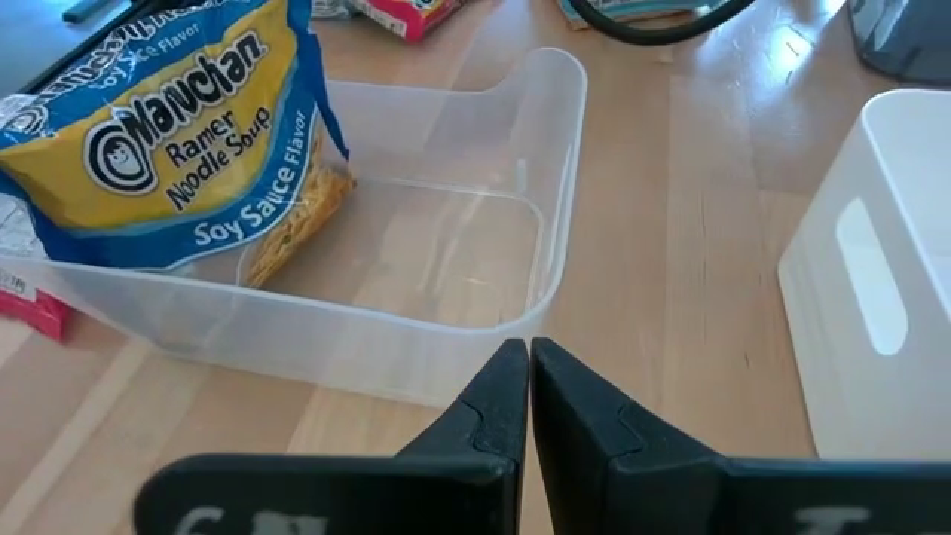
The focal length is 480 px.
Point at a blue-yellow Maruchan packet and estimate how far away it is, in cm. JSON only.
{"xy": [173, 171], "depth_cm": 16.8}
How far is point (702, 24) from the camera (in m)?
0.352
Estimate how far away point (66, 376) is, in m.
0.210
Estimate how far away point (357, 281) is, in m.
0.236
